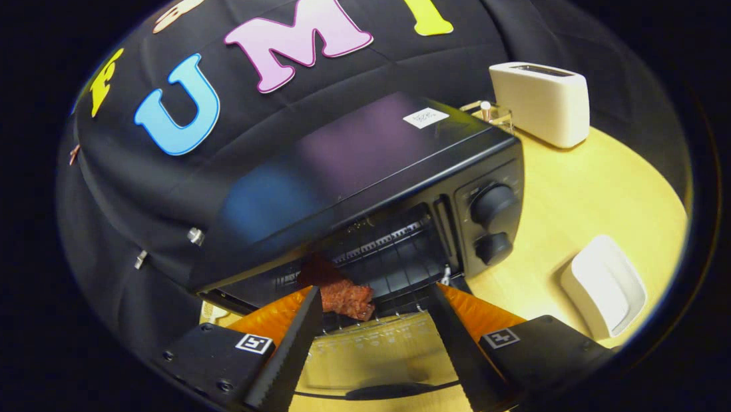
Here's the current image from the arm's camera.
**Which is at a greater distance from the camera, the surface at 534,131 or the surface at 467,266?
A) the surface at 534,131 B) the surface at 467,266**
A) the surface at 534,131

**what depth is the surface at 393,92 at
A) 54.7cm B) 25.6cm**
A) 54.7cm

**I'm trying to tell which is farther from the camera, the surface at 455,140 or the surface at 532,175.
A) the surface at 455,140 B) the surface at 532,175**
B) the surface at 532,175

